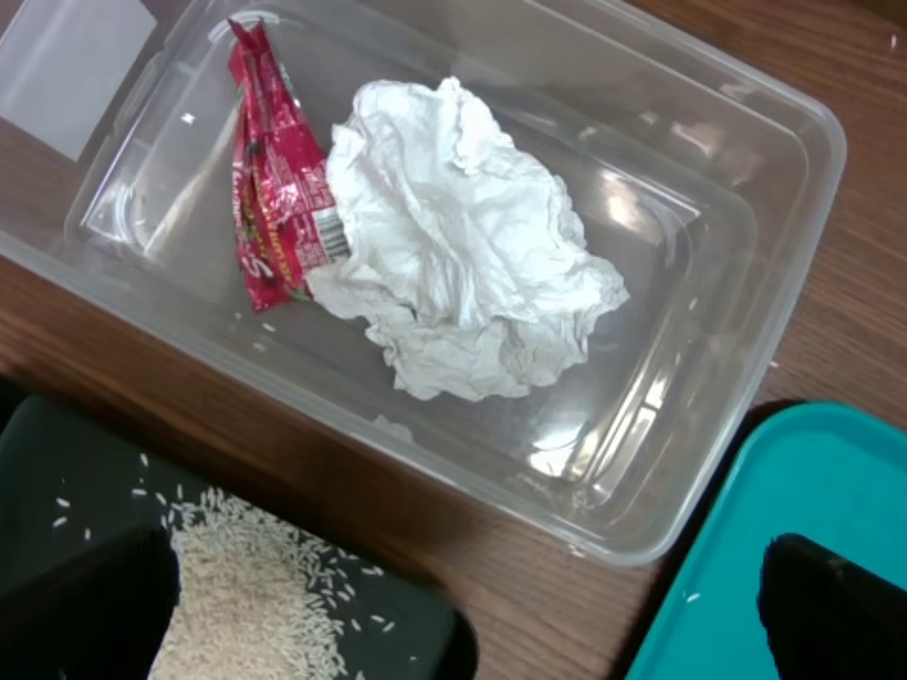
Direction check: does moving the red wrapper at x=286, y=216 to the white tissue mean going left or right in the image?
right
Is the white tissue wider than 300 mm across? Yes or no?
No
